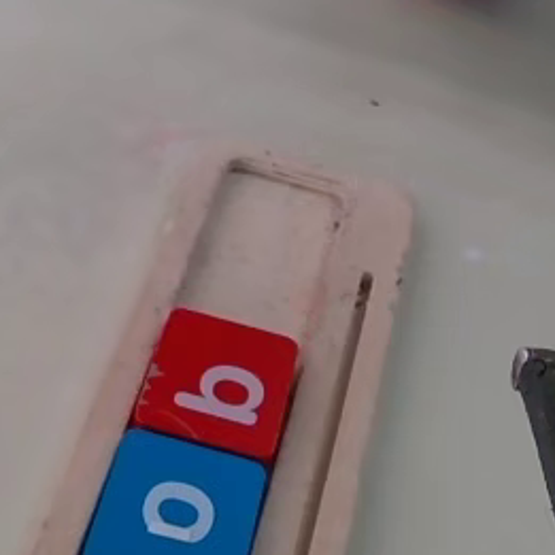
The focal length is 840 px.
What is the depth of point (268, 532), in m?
0.173
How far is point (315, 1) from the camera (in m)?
0.270
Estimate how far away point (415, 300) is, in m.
0.209
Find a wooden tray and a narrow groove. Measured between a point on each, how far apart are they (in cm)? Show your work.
Wooden tray: at (292, 251), depth: about 21.2 cm
Narrow groove: at (368, 279), depth: about 21.1 cm
Offset across the image: about 2.0 cm
Depth offset = 21.2 - 21.1 = 0.1 cm
Distance = sqrt(offset across the image^2 + depth offset^2) = sqrt(2.0^2 + 0.1^2) = 2.0 cm
